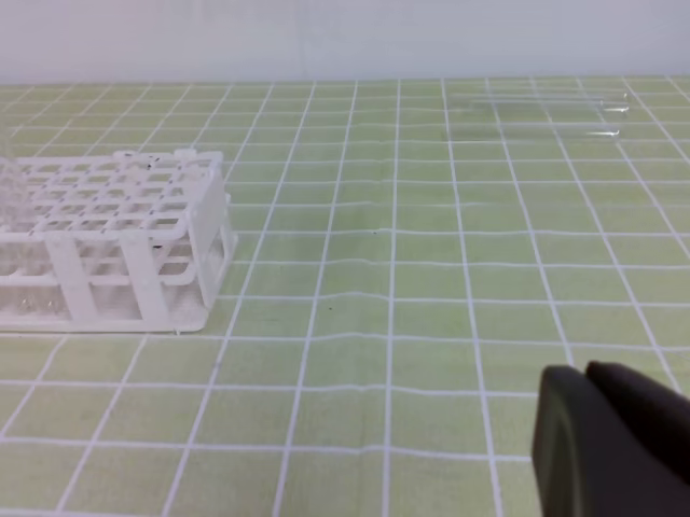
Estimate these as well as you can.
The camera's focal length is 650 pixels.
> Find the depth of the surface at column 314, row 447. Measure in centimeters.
30.5 cm
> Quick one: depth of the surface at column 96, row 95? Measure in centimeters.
73.3 cm
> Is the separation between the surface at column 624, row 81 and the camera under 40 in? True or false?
true
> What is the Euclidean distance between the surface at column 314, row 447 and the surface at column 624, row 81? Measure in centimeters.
57.3 cm
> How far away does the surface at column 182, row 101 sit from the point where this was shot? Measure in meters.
0.708 m
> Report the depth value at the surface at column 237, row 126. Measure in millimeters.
641 mm
